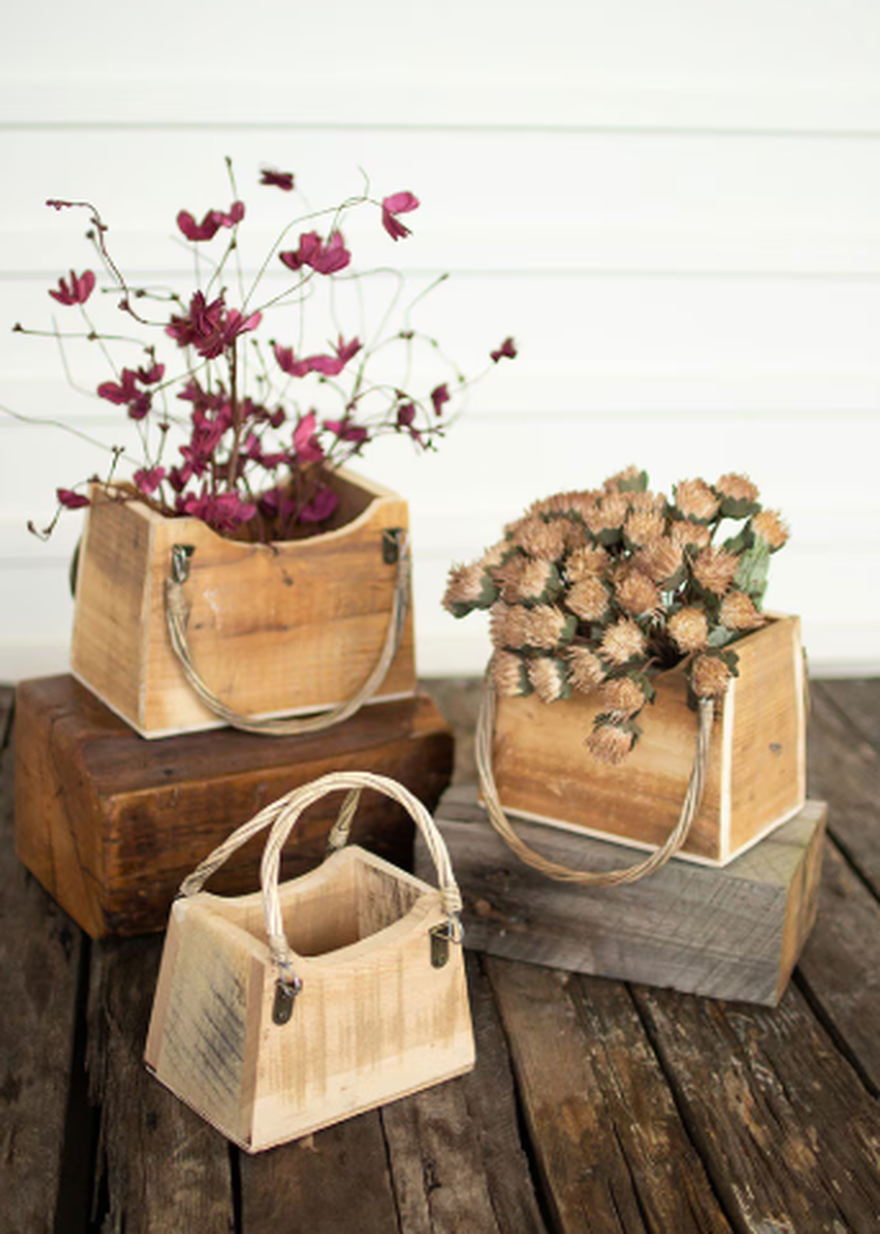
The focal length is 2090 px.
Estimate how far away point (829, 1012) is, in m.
1.358
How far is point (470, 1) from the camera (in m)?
1.834
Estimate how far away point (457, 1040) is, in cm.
126.6
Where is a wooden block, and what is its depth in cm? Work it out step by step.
Position in the image: (196, 799)
Endpoints: (16, 819), (447, 768)
Size in the image = √((447 − 16)² + (819 − 768)²) = 434 px
Actual size ≈ 29.3 cm
Distance = focal length × actual size ÷ size in the image = 2090 × 29.3 ÷ 434 = 141.1 cm
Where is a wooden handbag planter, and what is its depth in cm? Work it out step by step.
Position in the image: (311, 983)
Endpoints: (196, 1109), (442, 840)
Size in the image = √((442 − 196)² + (1109 − 840)²) = 365 px
Actual size ≈ 21.3 cm
Distance = focal length × actual size ÷ size in the image = 2090 × 21.3 ÷ 365 = 122.0 cm
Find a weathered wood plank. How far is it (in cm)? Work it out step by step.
Position in the image: (647, 914)
Endpoints: (416, 868), (812, 924)
Size in the image = √((812 − 416)² + (924 − 868)²) = 400 px
Actual size ≈ 25.9 cm
Distance = focal length × actual size ÷ size in the image = 2090 × 25.9 ÷ 400 = 135.3 cm
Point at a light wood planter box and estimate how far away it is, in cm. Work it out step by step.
Position in the image: (237, 614)
Endpoints: (75, 627), (411, 614)
Size in the image = √((411 − 75)² + (627 − 614)²) = 336 px
Actual size ≈ 23.2 cm
Distance = focal length × actual size ÷ size in the image = 2090 × 23.2 ÷ 336 = 144.3 cm
